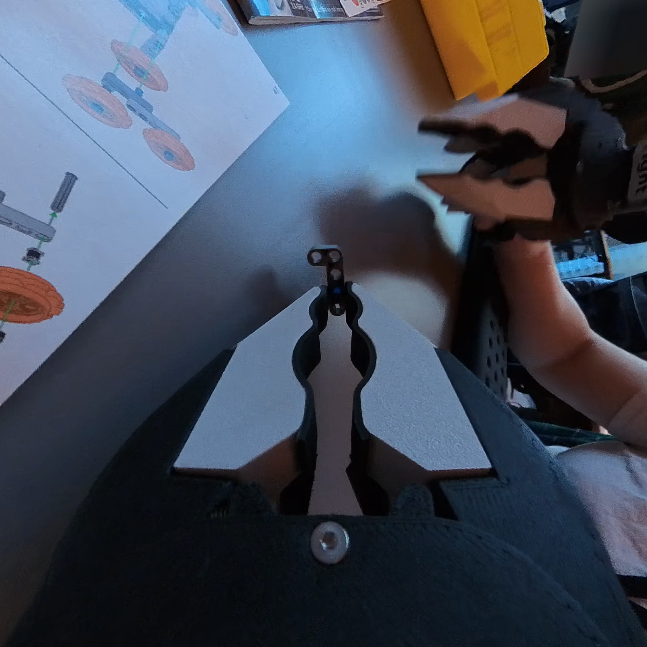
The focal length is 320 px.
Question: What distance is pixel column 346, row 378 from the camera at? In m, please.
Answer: 0.171

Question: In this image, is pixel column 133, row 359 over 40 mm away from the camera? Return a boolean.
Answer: True

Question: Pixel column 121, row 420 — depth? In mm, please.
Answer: 95

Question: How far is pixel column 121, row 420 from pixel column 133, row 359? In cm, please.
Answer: 1.7

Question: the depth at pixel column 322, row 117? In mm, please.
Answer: 186

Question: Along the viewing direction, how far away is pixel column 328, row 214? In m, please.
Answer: 0.178

